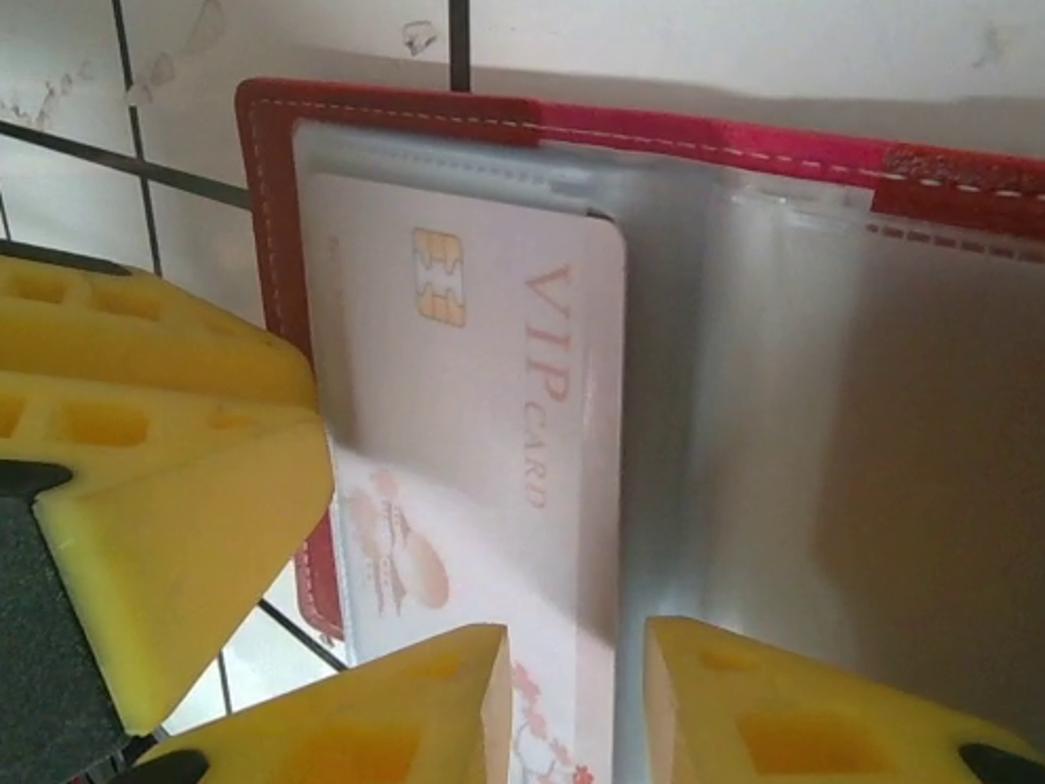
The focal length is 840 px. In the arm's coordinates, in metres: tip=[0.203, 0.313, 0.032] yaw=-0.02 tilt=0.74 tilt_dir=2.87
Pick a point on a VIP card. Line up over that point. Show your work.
VIP card: pixel (485, 454)
Spot straight below the gripper: (614, 635)
Gap right in the picture ≈ -0.019 m
Gap up in the picture ≈ 0.018 m
Picture right, in the arm's axes = (cos(yaw), sin(yaw)) = (cos(-0.02), sin(-0.02)) = (1.000, -0.020)
Picture up, in the arm's axes = (-sin(yaw), cos(yaw)) = (0.020, 1.000)
Move = gap right × picture right + gap up × picture up = -0.019 × (1.000, -0.020) + 0.018 × (0.020, 1.000) = (-0.019, 0.018) m
Goal = tip + move = (0.203, 0.313) + (-0.019, 0.018) = (0.184, 0.331) m
Distance to move = √((-0.019)² + 0.018²) = 0.026 m
Already lined up (within 0.02 m)? 0.026 ≥ 0.02, so no
